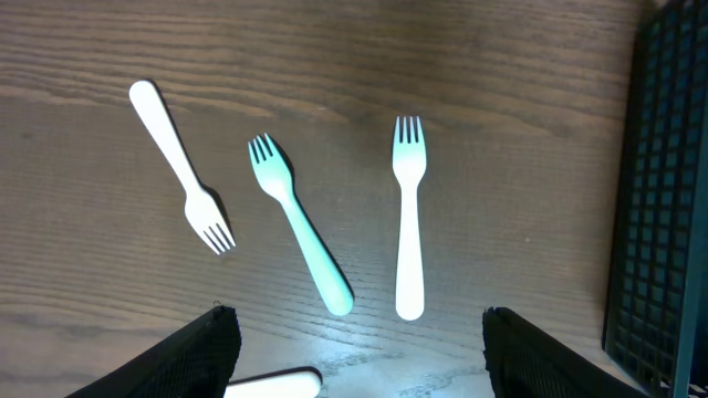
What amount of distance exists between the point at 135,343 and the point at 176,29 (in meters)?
0.268

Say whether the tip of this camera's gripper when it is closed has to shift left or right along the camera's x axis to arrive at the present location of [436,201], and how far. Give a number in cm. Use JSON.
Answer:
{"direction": "right", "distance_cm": 6.4}

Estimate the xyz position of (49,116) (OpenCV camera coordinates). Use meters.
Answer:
(-0.267, -0.072, 0.307)

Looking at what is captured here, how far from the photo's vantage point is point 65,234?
0.305 metres

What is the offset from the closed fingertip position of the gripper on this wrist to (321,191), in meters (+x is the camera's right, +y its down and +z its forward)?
(-0.028, -0.040, 0.197)

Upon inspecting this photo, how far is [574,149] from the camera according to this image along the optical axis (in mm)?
281

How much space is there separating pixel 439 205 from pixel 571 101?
132 mm

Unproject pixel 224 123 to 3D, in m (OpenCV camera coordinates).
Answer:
(-0.111, -0.063, 0.298)

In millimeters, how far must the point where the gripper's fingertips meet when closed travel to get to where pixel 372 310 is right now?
201

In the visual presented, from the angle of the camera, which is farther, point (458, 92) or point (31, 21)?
point (31, 21)

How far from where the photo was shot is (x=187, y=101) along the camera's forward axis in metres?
0.300

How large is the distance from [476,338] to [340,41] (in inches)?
10.35

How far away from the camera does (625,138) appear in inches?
10.87

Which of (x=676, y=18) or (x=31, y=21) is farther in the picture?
(x=31, y=21)

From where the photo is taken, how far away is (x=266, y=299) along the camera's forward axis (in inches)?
11.56

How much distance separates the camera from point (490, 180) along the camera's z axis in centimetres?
28.4

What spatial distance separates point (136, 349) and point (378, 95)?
29.3 centimetres

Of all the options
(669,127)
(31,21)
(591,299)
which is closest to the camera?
(669,127)

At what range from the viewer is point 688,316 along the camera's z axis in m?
0.197

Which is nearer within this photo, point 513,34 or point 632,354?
point 632,354

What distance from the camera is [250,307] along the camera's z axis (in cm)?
29.4

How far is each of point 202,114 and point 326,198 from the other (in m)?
0.126

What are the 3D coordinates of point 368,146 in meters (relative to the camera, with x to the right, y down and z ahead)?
(0.009, -0.043, 0.290)

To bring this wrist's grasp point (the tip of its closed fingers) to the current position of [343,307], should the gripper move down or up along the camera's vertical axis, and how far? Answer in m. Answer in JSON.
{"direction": "down", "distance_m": 0.052}

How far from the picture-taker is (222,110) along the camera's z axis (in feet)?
0.977

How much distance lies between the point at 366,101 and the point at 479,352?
0.720ft

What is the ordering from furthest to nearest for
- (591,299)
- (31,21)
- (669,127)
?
(31,21)
(591,299)
(669,127)
